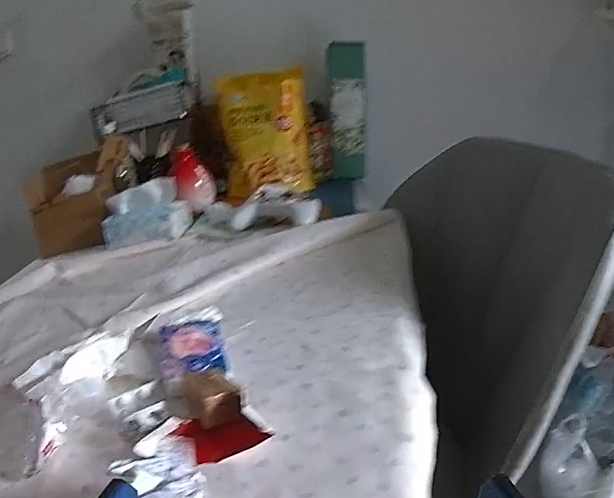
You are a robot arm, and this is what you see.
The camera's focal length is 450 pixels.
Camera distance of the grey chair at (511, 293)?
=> 21.7 inches
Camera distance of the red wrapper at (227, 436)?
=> 11.6 inches
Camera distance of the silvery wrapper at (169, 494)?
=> 8.7 inches
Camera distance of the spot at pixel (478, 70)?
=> 41.0 inches
